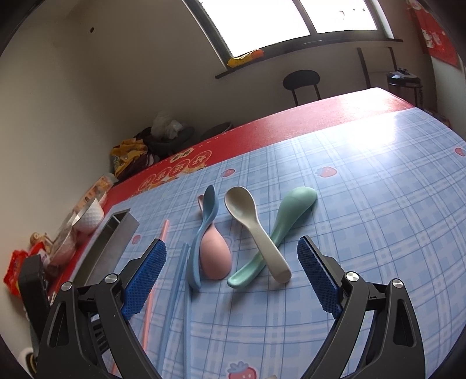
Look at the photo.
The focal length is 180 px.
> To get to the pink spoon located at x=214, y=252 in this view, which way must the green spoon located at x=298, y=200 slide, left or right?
left
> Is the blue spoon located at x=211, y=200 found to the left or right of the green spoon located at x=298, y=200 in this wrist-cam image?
left
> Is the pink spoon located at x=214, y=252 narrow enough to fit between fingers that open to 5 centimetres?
Yes
